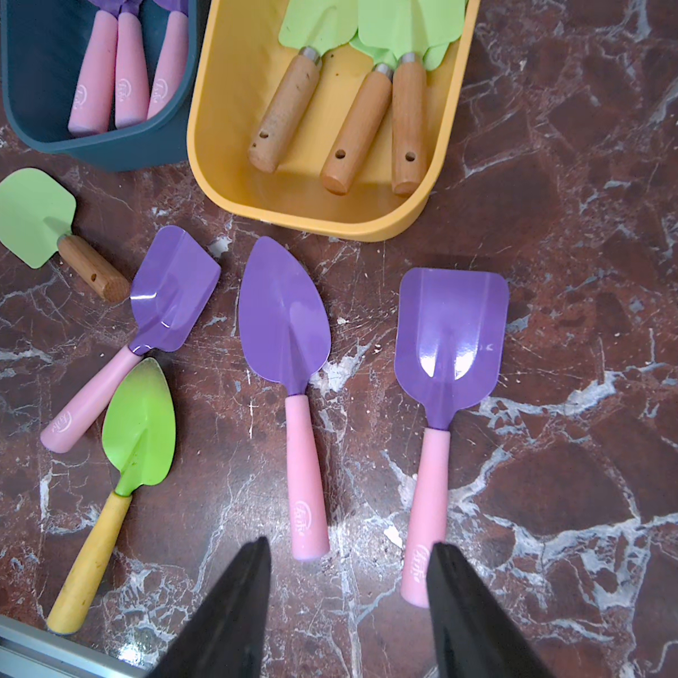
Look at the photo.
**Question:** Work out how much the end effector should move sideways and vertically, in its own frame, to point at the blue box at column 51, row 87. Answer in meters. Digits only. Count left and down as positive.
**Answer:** 0.244, -0.122

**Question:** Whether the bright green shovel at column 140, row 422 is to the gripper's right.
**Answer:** no

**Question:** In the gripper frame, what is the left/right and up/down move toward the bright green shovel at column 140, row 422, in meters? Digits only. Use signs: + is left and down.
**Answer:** 0.177, 0.114

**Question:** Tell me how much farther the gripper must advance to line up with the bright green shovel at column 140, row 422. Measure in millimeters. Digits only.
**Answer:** 196

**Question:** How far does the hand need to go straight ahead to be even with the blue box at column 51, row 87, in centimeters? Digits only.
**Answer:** 29.9

